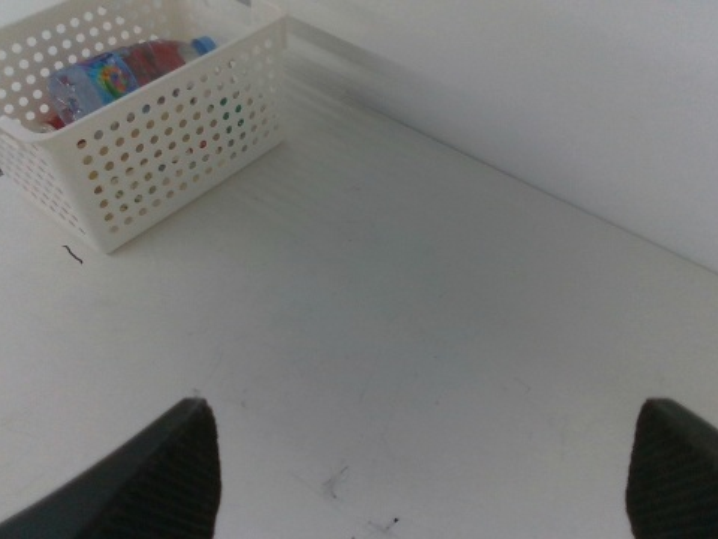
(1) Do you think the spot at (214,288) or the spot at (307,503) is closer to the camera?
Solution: the spot at (307,503)
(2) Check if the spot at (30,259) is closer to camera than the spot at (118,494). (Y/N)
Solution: N
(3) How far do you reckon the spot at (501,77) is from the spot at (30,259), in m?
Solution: 0.470 m
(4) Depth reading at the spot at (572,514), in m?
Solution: 0.469 m
